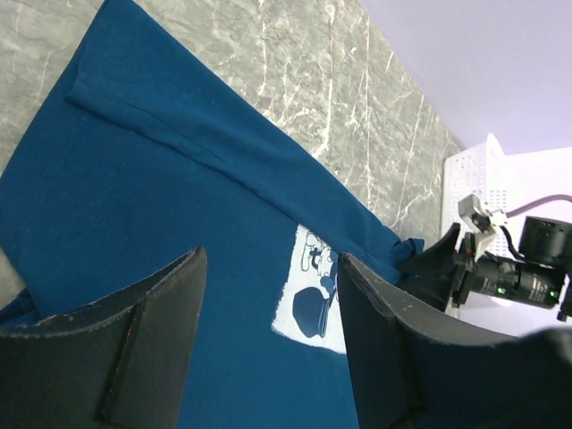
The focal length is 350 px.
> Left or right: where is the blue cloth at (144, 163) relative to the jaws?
Left, that's it.
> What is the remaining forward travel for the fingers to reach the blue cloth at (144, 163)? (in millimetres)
Close to 123 millimetres.
